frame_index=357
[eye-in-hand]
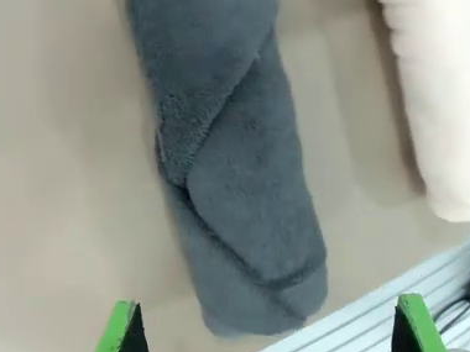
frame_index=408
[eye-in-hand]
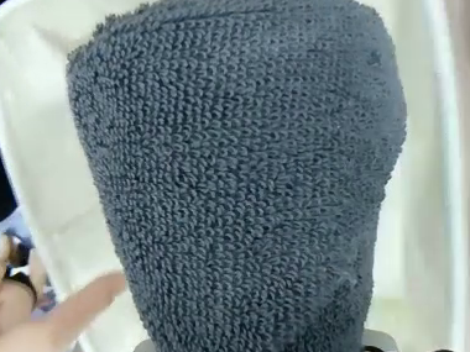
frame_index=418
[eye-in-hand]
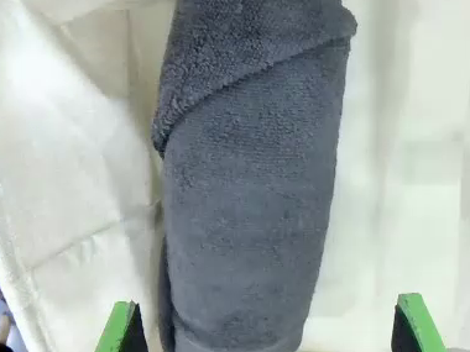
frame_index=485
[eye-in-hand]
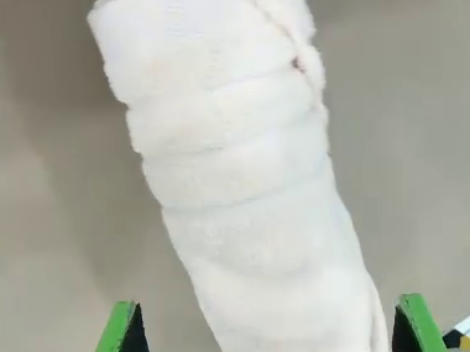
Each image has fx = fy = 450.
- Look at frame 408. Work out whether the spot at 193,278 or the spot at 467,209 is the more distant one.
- The spot at 467,209
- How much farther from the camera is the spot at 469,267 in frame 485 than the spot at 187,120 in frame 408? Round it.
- 20 centimetres
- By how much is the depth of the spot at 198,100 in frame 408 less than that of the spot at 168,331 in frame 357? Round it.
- 23 centimetres
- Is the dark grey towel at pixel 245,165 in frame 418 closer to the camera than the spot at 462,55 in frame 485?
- Yes
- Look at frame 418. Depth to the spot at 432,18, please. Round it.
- 21 centimetres
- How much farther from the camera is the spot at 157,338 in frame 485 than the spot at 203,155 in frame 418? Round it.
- 4 centimetres
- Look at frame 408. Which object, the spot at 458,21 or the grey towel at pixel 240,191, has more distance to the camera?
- The spot at 458,21
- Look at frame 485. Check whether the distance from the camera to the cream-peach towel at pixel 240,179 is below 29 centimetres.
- Yes
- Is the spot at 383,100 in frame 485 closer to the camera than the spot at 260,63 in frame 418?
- No
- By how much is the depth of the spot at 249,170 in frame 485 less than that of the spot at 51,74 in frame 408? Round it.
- 10 centimetres
